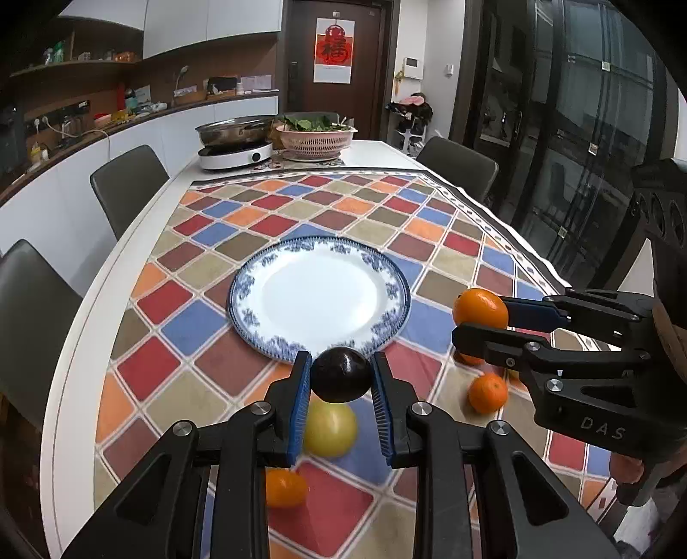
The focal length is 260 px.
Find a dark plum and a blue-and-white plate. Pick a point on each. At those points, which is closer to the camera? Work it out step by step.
Dark plum: at (341, 374), depth ≈ 10.5 cm
Blue-and-white plate: at (318, 297), depth ≈ 32.0 cm
Depths: 10.5 < 32.0
Closer: dark plum
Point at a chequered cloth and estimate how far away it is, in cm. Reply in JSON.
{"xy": [206, 310], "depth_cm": 29.6}
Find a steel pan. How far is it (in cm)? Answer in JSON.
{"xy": [239, 133], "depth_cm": 62.0}
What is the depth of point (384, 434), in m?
0.077
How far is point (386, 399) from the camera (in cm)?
8.7
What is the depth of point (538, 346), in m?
0.095
